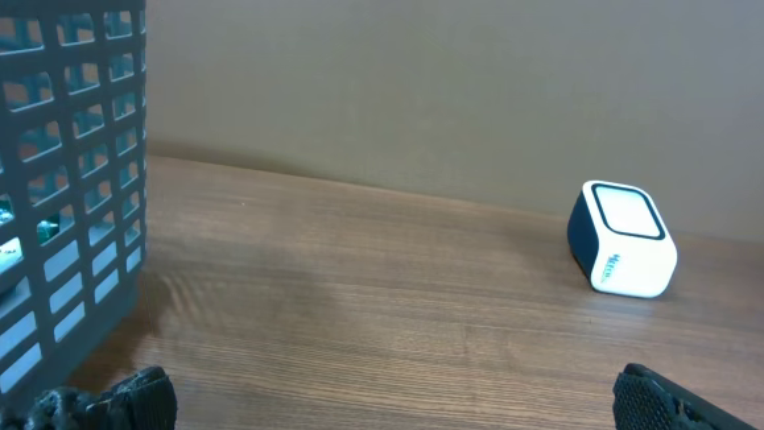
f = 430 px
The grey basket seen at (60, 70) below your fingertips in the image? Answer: No
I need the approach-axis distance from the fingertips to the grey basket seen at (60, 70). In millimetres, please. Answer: 151 mm
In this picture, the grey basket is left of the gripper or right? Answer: Left
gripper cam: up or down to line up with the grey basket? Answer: Up
